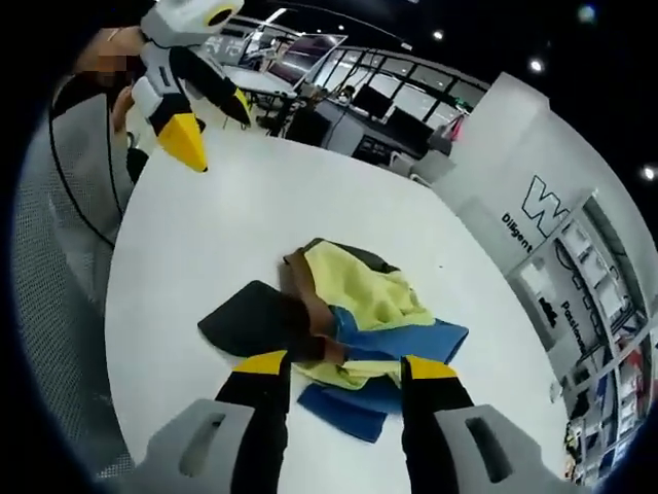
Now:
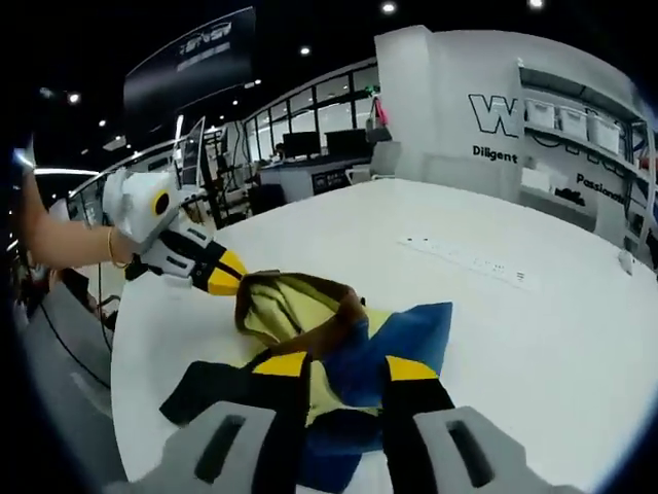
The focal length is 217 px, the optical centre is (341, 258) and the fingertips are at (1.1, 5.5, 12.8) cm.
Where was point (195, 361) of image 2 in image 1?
[255, 281]
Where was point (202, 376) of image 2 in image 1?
[252, 298]
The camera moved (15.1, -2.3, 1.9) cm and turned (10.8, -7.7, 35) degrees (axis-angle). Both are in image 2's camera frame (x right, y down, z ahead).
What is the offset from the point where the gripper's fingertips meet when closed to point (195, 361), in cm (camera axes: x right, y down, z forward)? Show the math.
In image 1: (255, 281)
Lens distortion: too large to triangulate
Estimated depth ≈ 19.0 cm
Right of the camera ≈ -17.0 cm
Down from the camera ≈ 12.1 cm
From the fingertips = (right, down, depth) − fingertips = (-17.0, 12.1, 19.0) − (1.1, 5.5, 12.8) = (-18.1, 6.6, 6.2) cm
Between the fingers? no
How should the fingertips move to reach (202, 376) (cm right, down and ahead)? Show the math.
In image 1: (252, 298)
Lens distortion: too large to triangulate
Estimated depth ≈ 17.2 cm
Right of the camera ≈ -15.0 cm
Down from the camera ≈ 12.7 cm
From the fingertips = (right, down, depth) − fingertips = (-15.0, 12.7, 17.2) − (1.1, 5.5, 12.8) = (-16.1, 7.2, 4.4) cm
Between the fingers? no
